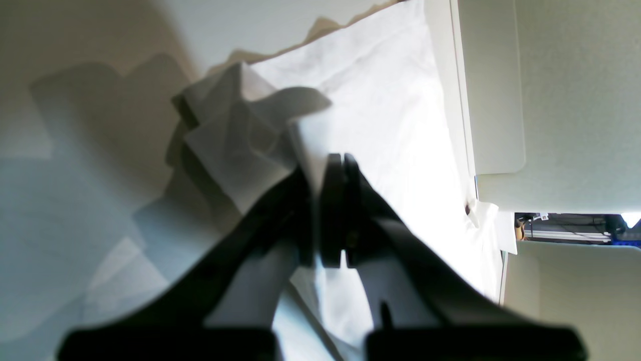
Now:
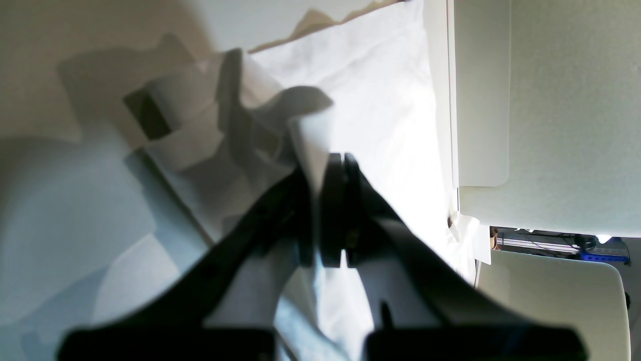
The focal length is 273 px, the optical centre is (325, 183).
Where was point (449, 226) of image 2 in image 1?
[468, 214]
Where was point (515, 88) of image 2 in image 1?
[524, 74]
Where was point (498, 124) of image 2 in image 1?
[510, 110]
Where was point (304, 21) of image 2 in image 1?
[315, 27]
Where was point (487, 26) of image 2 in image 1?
[491, 16]
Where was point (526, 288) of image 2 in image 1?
[557, 278]
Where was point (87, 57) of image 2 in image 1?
[160, 66]
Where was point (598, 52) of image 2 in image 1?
[605, 31]
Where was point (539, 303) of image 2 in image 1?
[571, 293]
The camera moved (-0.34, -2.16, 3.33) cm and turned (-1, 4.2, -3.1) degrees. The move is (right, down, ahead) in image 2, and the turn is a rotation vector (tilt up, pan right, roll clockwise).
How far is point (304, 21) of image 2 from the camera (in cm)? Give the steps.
Same point in image 1: (315, 27)
Lens distortion: small
Without the rotation = (315, 27) rotated by (1, -4.2, 3.1) degrees = (303, 19)
Parallax in y = 19 - 21 = -2 px, too small to triangulate
Depth by eye ≈ 21.2 cm
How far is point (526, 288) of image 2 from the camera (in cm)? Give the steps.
Same point in image 1: (557, 278)
Lens distortion: small
Without the rotation = (557, 278) rotated by (1, -4.2, 3.1) degrees = (518, 279)
Parallax in y = 279 - 288 = -9 px, too small to triangulate
Depth by eye ≈ 99.0 cm
